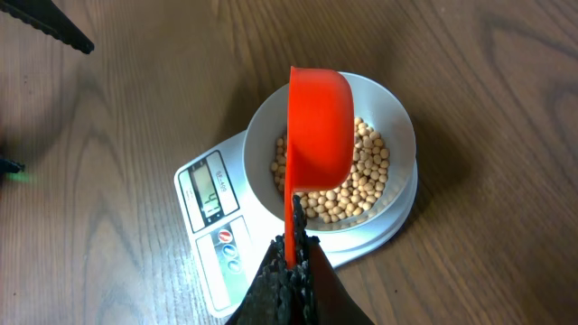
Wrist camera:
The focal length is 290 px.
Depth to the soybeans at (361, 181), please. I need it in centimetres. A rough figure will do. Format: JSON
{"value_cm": 22}
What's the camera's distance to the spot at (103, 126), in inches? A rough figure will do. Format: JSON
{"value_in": 15}
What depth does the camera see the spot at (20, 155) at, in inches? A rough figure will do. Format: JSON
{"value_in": 16}
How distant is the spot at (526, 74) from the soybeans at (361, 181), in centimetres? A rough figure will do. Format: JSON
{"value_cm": 19}
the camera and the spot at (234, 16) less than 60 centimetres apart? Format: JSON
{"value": true}
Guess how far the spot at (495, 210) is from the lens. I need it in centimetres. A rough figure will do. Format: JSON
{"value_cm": 24}
